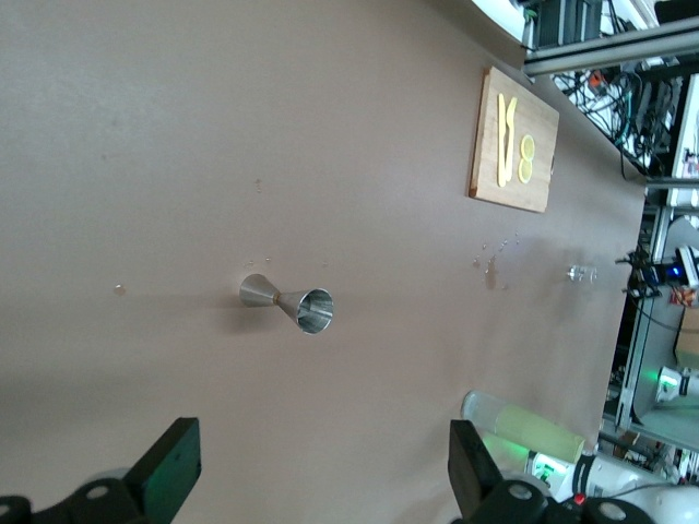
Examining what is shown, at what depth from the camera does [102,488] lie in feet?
0.339

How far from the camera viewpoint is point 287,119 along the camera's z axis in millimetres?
504

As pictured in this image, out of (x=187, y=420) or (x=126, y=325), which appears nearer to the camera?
(x=187, y=420)

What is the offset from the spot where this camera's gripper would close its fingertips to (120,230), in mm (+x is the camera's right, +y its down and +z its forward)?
(-210, -96, 233)

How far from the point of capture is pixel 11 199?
13.29 inches

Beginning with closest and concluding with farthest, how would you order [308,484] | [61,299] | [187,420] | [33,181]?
[187,420] → [33,181] → [61,299] → [308,484]

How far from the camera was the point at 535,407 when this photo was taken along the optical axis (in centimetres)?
121.5

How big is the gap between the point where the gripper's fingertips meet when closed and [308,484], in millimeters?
526

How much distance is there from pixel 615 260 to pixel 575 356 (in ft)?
1.436

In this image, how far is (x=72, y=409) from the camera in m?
0.391

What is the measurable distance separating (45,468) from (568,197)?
47.96 inches

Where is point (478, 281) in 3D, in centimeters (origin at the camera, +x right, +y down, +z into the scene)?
(25.9, 2.9, 87.6)

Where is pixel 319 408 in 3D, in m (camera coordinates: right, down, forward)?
(-0.050, 0.206, 0.612)

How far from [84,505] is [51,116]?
0.361 meters

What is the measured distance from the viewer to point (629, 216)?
5.276ft

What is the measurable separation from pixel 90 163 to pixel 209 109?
0.128 metres

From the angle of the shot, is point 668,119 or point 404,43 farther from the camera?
point 668,119

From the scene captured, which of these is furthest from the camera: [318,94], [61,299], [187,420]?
[318,94]

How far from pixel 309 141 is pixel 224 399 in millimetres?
331

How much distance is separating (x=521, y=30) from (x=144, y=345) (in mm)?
889

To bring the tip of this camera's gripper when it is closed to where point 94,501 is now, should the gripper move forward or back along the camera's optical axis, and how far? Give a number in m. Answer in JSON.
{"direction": "back", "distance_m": 0.066}

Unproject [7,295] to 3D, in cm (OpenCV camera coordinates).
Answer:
(-28.5, 2.3, 34.5)

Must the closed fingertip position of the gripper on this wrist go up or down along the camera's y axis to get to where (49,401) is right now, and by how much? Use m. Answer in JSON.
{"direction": "down", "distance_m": 0.059}

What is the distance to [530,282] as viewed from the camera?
105.6 centimetres

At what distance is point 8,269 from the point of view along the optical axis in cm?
34.3

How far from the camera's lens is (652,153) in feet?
5.509

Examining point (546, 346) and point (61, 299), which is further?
point (546, 346)
